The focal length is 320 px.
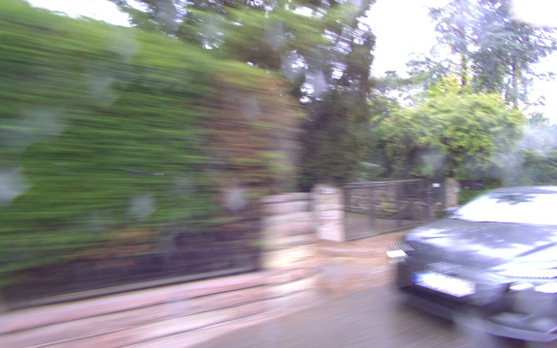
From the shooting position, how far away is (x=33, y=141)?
224cm

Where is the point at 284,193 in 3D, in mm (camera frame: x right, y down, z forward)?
(69, 217, 3769)

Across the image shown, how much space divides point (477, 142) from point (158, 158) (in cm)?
1016

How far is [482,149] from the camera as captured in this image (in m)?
10.1

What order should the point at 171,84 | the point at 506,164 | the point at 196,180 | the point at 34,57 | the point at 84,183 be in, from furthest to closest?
the point at 506,164 > the point at 196,180 > the point at 171,84 > the point at 84,183 > the point at 34,57

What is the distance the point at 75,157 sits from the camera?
7.91ft

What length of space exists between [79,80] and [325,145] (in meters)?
5.87

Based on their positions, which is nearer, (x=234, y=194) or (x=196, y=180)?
(x=196, y=180)

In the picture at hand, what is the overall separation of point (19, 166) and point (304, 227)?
2856mm

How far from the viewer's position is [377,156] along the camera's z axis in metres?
13.8

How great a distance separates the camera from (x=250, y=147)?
344 cm

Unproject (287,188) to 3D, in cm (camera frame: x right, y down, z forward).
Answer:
(11, 17, 404)

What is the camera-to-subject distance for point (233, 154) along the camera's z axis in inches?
130

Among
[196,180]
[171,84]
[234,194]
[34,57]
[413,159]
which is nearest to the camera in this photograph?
[34,57]

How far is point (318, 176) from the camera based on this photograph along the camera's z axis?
27.8 ft

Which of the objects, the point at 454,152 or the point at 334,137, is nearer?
the point at 334,137

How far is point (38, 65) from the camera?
2239mm

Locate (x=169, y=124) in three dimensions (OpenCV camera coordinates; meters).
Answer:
(-0.96, -0.42, 2.79)

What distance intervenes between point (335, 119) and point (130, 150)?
5.50 meters

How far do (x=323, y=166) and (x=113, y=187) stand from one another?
5921 millimetres

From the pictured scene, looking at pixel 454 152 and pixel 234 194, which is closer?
pixel 234 194

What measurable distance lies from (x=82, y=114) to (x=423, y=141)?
10.7 meters

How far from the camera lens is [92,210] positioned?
2.51 meters
